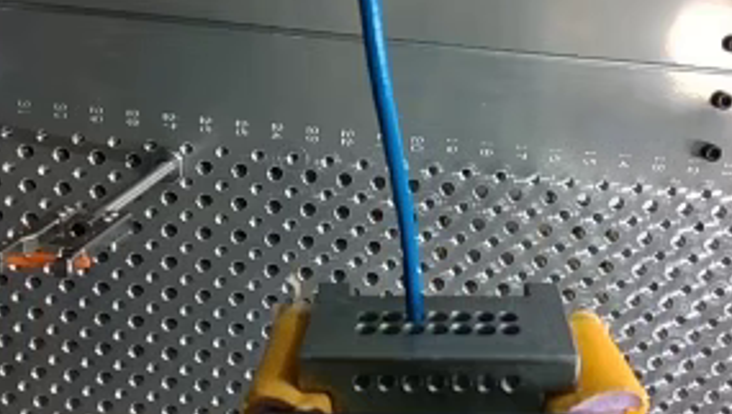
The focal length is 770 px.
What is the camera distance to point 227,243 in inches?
18.34

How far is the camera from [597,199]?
1.453 feet

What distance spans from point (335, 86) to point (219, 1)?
0.247 feet

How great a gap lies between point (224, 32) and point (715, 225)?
0.30 metres

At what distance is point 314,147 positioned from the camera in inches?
17.55

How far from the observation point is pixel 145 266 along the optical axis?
0.47m

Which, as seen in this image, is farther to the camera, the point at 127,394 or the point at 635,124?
the point at 127,394

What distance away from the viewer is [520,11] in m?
0.42

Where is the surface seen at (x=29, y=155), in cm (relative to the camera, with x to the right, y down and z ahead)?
(-19.1, -2.9, 46.1)

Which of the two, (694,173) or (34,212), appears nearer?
(694,173)

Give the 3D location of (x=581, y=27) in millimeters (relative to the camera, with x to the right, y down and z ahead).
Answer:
(118, -98, 416)

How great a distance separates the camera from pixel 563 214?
451 mm

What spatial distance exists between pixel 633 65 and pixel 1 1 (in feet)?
1.13

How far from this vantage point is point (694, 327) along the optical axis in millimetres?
462

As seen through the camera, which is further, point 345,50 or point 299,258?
point 299,258

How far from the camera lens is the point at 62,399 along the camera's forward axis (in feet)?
1.65

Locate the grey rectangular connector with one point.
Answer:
[445,356]

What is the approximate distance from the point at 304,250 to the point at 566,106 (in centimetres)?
17.4
